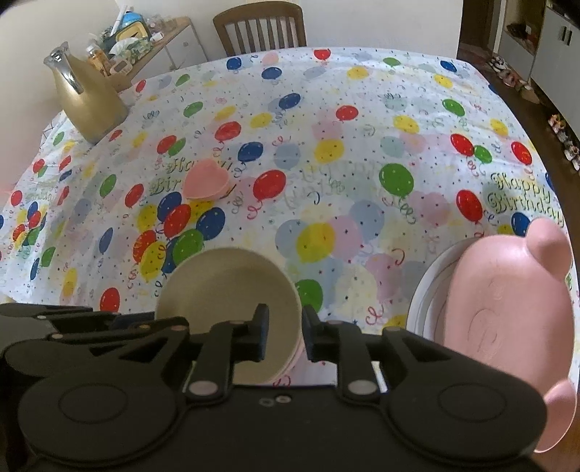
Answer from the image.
The depth at the surface at x=470, y=200 is 28.2 centimetres.
The real-world distance between the surface at x=158, y=155 and the surface at x=470, y=200 is approximately 50.1 centimetres.
The surface at x=388, y=109 sits 37.8 centimetres from the camera.
